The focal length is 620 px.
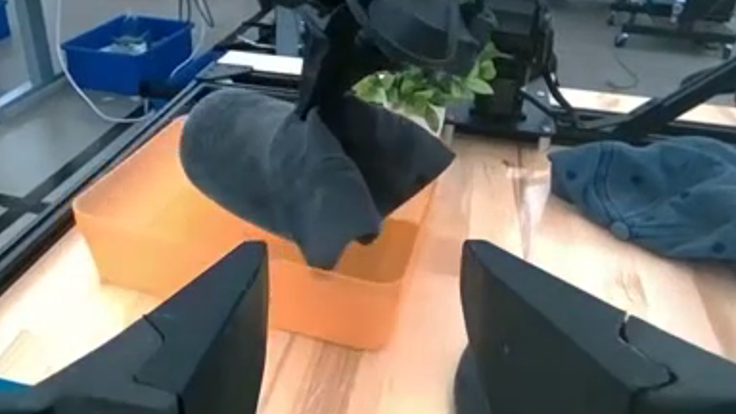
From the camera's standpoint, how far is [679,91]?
0.70 metres

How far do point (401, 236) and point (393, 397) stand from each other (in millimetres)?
156

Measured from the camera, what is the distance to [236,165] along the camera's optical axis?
432mm

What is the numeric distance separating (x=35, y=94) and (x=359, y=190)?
9.337 ft

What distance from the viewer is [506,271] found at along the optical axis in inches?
3.63

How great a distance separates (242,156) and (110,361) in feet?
1.23

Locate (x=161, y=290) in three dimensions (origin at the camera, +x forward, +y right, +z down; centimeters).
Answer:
(45.9, -15.5, 6.3)

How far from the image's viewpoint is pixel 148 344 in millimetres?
69

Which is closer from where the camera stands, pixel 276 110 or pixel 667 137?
pixel 276 110

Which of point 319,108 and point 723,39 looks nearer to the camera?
point 319,108

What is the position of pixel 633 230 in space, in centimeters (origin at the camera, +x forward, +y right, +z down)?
(57.0, 23.2, 2.0)

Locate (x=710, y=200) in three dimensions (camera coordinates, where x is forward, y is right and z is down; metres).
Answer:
(0.556, 0.291, -0.007)

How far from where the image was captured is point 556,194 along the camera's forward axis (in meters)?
0.64

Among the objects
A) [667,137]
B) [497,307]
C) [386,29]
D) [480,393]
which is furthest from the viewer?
[667,137]

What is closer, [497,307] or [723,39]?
[497,307]

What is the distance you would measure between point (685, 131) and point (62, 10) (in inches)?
143.07

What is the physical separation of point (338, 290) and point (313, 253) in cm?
3.8

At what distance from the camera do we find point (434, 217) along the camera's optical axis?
0.59 meters

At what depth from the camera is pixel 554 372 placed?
76mm

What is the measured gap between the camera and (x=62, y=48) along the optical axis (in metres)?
2.77

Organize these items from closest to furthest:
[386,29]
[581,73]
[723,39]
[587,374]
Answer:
[587,374] < [386,29] < [581,73] < [723,39]

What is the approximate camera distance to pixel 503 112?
722 millimetres

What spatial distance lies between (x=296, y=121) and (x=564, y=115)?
0.43 meters
